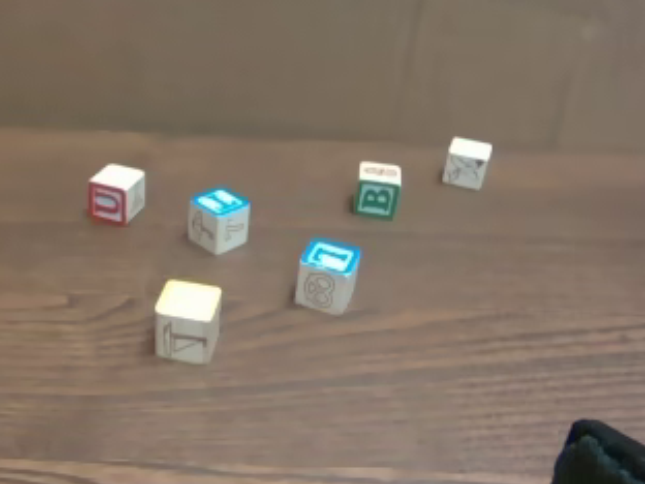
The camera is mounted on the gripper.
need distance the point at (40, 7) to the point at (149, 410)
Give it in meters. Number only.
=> 0.406
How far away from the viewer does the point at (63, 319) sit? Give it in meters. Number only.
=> 0.364
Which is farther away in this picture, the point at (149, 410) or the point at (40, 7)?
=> point at (40, 7)
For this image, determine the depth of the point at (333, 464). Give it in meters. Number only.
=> 0.311
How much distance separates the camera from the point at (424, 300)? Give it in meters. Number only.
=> 0.430
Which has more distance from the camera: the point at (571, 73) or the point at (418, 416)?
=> point at (571, 73)
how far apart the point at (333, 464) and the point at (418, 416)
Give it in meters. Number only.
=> 0.056
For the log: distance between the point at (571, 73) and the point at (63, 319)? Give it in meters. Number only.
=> 0.495
